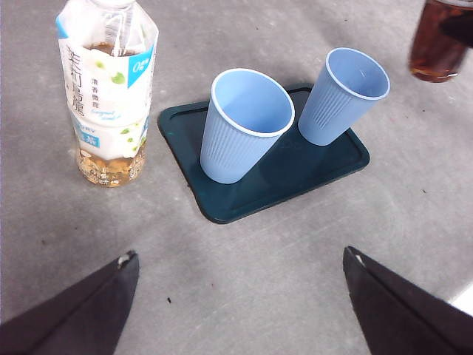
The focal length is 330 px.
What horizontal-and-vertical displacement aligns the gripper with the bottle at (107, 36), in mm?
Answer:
Shift 87 millimeters to the left and 80 millimeters up.
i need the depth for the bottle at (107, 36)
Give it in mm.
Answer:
Close to 216 millimeters.
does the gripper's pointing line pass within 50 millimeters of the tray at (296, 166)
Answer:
no
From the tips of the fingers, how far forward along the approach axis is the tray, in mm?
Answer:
That'd be 309 millimeters.
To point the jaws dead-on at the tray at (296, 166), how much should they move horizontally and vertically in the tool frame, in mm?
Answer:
In the tool frame, pointing the fingers straight at the tray at (296, 166) calls for a shift of 70 millimeters to the right and 68 millimeters down.
